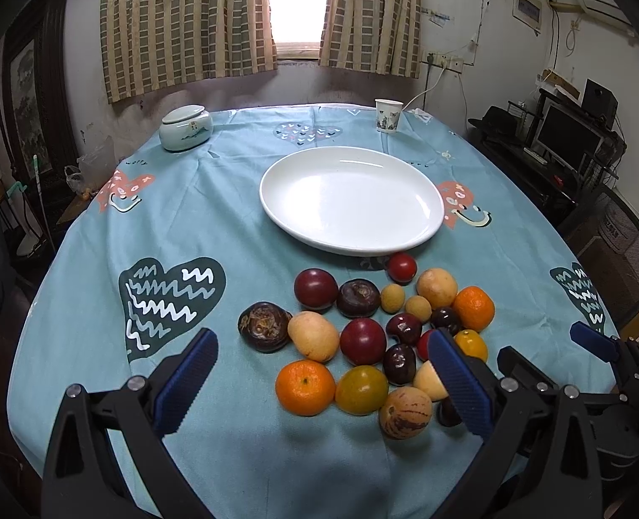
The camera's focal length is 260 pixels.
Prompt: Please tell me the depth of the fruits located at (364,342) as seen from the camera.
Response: 19.4 cm

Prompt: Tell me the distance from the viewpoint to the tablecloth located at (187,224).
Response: 32.7 cm

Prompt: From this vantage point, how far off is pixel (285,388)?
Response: 17.0 cm

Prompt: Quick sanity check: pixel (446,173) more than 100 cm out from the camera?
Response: no

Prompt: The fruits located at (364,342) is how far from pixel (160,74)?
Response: 137.6 cm

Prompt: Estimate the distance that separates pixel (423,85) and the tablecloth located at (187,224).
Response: 132.7 cm

